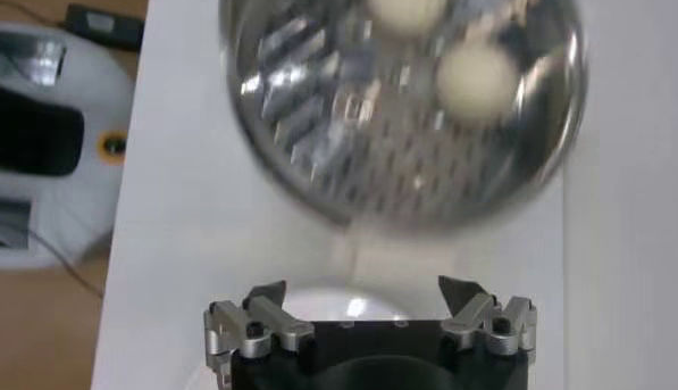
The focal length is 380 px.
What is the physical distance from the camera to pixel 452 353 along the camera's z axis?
14.4 centimetres

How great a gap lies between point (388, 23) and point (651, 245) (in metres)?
0.533

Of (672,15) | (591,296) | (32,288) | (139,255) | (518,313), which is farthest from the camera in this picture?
(32,288)

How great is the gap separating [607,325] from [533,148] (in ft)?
1.256

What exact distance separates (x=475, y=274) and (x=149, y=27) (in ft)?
1.706

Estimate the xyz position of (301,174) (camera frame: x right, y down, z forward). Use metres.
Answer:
(-0.031, -0.017, 0.317)

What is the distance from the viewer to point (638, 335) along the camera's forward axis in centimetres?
53.1

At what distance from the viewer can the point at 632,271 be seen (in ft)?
1.781

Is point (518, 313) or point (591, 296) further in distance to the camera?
point (591, 296)

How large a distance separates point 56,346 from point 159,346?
36.99 inches

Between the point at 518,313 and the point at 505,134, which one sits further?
the point at 505,134

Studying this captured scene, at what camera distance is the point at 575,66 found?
30.3 centimetres

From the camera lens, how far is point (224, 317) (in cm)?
16.8

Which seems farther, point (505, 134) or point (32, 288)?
point (32, 288)

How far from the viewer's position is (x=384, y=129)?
33.9 cm

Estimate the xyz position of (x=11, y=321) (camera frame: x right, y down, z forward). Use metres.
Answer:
(-0.925, 0.356, 1.067)

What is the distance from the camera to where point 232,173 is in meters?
0.456

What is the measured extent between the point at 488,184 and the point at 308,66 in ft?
0.639

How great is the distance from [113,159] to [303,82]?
0.774 m

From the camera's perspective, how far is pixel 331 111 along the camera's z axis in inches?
13.00

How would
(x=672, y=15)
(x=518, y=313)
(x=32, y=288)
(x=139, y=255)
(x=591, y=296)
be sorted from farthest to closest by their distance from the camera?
1. (x=32, y=288)
2. (x=672, y=15)
3. (x=591, y=296)
4. (x=139, y=255)
5. (x=518, y=313)

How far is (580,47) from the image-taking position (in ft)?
0.994

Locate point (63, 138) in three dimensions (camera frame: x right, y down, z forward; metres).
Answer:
(-0.628, -0.129, 0.861)
